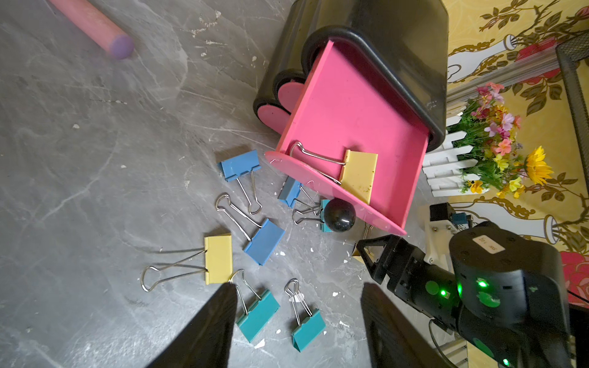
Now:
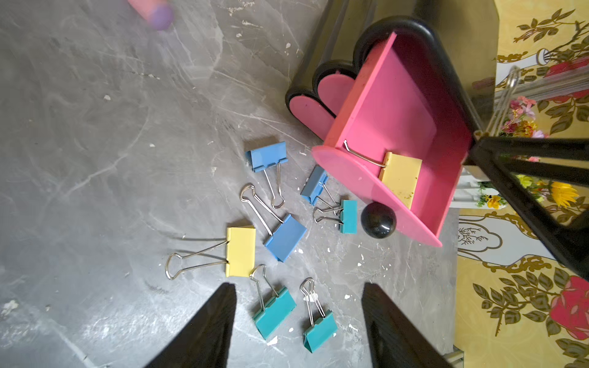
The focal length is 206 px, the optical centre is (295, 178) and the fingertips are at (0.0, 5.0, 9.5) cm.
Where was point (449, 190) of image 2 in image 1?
[412, 179]
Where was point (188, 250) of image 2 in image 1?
[165, 262]
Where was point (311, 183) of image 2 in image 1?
[287, 187]
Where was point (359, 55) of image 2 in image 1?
[307, 63]
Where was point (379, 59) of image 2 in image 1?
[318, 66]
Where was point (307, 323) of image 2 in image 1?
[294, 323]
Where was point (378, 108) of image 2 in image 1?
[331, 110]
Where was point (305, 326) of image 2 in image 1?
[293, 326]
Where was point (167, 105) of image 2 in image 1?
[135, 127]
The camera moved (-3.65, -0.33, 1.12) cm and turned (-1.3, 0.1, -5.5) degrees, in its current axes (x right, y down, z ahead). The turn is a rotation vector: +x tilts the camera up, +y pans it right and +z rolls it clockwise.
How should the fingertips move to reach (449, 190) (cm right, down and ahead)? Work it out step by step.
Match in image 1: (412, 179)
Lens distortion: small
Corrected for the turn = (412, 179) rotated by (1.3, -0.1, 5.5) degrees = (411, 186)
Shift in x = 411 - 449 = -38 px
Pixels from centre = 411 - 295 = 116 px
Depth = (focal length * move right - pixels from centre * move ahead) / shift = (206 * (-3.65) - 116 * 1.12) / (-38) = (-751.9 - 129.92) / (-38) = -881.82 / (-38) = 23.2 cm
Right of the camera ~ 17.4 cm
Down from the camera ~ 1.2 cm
From the fingertips = (right, down, depth) - fingertips = (17.4, 1.2, 23.2) - (0.0, 5.0, 9.5) = (17.4, -3.8, 13.7) cm
Between the fingers? no
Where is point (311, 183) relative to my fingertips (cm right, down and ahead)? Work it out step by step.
Match in image 1: (287, 187)
Lens distortion: small
Corrected for the turn = (287, 187) rotated by (1.3, -0.1, 5.5) degrees = (286, 182)
Shift in x = 286 - 311 = -25 px
Pixels from centre = 286 - 295 = -9 px
Depth = (focal length * move right - pixels from centre * move ahead) / shift = (206 * (-3.65) - (-9) * 1.12) / (-25) = (-751.9 - (-10.08)) / (-25) = -741.82 / (-25) = 29.7 cm
Right of the camera = (x - centre x) * depth / focal length = (311 - 295) * 29.7 / 206 = 2.3 cm
Down from the camera = (y - centre y) * depth / focal length = (183 - 178) * 29.7 / 206 = 0.7 cm
From the fingertips = (right, down, depth) - fingertips = (2.3, 0.7, 29.7) - (0.0, 5.0, 9.5) = (2.3, -4.3, 20.2) cm
Between the fingers? no
